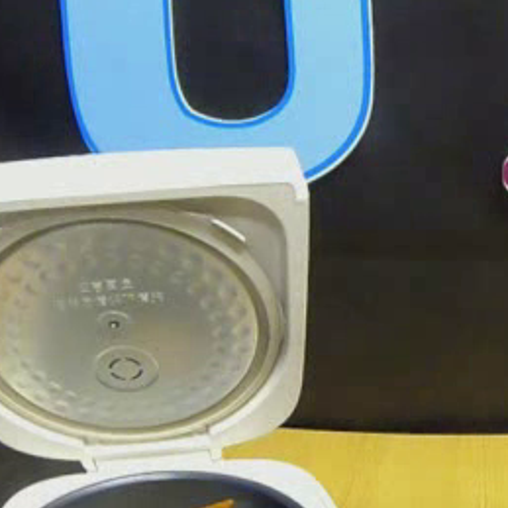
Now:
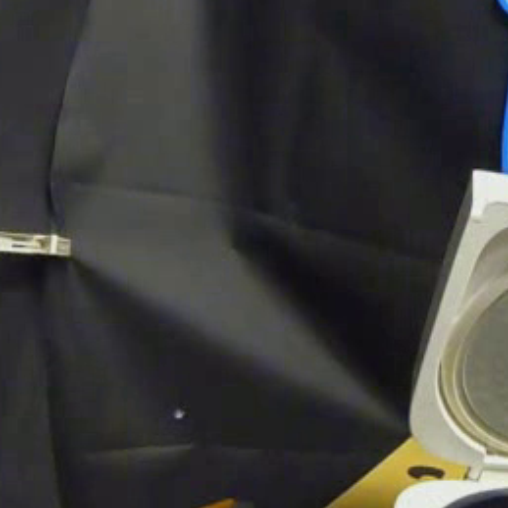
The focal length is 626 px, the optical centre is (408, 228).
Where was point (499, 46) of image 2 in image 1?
[48, 10]
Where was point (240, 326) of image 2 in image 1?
out of view
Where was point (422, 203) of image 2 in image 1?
hidden
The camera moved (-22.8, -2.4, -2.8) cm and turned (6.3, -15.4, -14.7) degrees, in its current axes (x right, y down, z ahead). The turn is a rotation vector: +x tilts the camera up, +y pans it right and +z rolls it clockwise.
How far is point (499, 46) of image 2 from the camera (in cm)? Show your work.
Match in image 1: (48, 10)
Lens distortion: too large to triangulate
Estimated depth: about 61.5 cm
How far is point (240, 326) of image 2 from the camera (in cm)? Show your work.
Match in image 1: out of view, so can't triangulate
Estimated depth: about 75.8 cm
